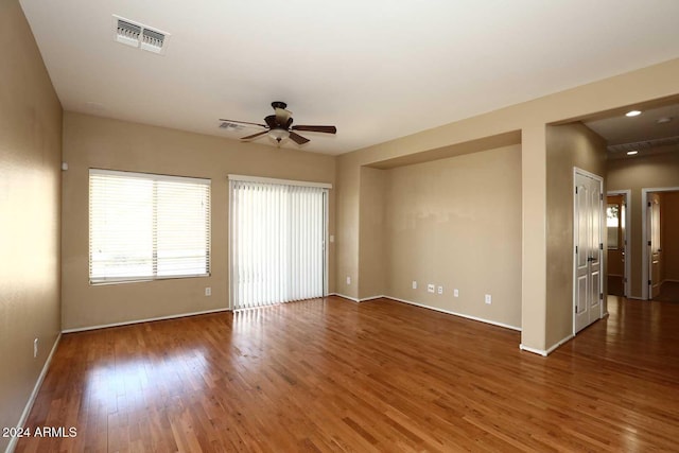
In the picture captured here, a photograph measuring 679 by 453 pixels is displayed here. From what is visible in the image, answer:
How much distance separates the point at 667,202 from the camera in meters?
8.40

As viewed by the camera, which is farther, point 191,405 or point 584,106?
point 584,106

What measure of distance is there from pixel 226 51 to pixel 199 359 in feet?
9.90

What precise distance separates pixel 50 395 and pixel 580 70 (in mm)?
5444

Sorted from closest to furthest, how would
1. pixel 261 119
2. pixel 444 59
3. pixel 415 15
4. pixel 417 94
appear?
pixel 415 15 < pixel 444 59 < pixel 417 94 < pixel 261 119

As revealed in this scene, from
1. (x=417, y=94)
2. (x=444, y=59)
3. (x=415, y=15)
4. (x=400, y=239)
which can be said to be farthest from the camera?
(x=400, y=239)

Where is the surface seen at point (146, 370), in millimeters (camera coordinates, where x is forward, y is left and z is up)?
(3174, 1890, -1417)

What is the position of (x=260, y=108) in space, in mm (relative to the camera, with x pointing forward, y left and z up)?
(3996, 977, 1456)

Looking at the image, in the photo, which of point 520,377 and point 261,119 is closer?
point 520,377

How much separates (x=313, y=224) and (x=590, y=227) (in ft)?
14.6

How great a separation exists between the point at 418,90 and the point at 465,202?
2.29m

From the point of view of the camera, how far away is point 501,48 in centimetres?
262

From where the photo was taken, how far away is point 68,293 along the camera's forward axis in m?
4.15

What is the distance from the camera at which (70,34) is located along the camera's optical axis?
2492 mm

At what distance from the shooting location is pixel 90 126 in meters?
4.30

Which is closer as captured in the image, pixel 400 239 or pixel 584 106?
pixel 584 106

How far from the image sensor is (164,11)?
221cm

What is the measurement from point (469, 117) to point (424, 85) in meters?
1.23

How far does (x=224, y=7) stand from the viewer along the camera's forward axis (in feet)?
7.11

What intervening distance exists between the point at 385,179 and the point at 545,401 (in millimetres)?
4604

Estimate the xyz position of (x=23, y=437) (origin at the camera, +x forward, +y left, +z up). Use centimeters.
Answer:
(215, 210, -141)

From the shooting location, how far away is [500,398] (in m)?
2.67

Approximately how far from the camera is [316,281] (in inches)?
251
